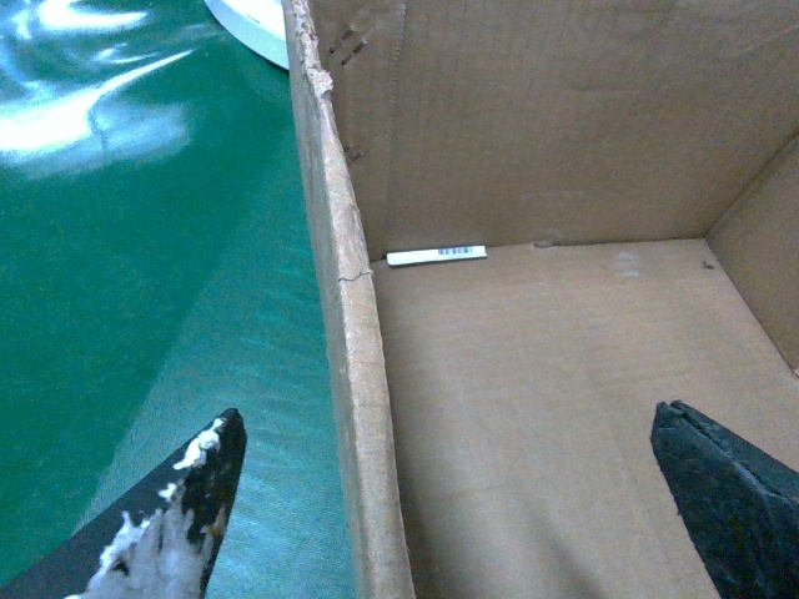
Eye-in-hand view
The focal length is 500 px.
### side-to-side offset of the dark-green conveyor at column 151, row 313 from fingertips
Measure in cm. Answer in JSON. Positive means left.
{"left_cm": 18}

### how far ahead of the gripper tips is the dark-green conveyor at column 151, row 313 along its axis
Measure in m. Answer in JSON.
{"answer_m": 0.21}

